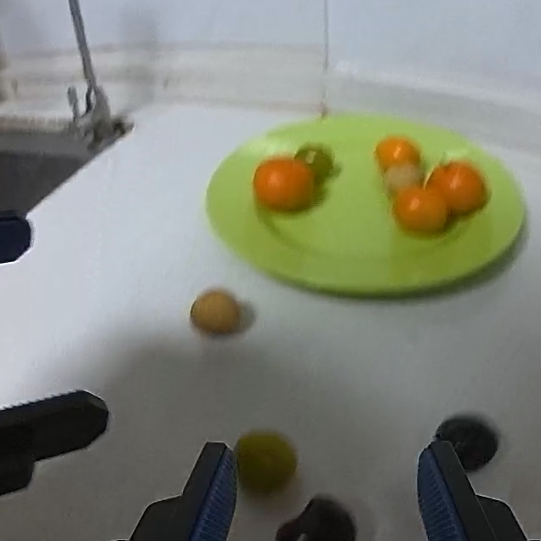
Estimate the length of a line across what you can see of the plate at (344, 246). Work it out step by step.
Actual size ≈ 21.6 cm
Edge pixels: (206, 205), (523, 205)
Size in the image = 523 - 206 = 317 px
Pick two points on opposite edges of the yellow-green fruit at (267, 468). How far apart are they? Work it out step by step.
Actual size ≈ 2.6 cm
Edge pixels: (263, 430), (270, 493)
Size in the image = √((270 - 263)² + (493 - 430)²) = 63 px
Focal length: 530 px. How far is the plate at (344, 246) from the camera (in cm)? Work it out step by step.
Depth = focal length · actual size / size in the image = 530 · 21.6 / 317 = 36.1 cm
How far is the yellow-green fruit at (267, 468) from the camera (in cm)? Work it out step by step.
Depth = focal length · actual size / size in the image = 530 · 2.6 / 63 = 21.9 cm
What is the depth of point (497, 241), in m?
0.310
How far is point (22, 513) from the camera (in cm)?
20.7
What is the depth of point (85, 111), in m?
0.467
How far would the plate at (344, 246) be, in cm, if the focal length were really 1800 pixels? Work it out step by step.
Depth = focal length · actual size / size in the image = 1800 · 21.6 / 317 = 122.6 cm
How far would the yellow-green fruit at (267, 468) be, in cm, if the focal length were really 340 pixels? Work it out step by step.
Depth = focal length · actual size / size in the image = 340 · 2.6 / 63 = 14.0 cm
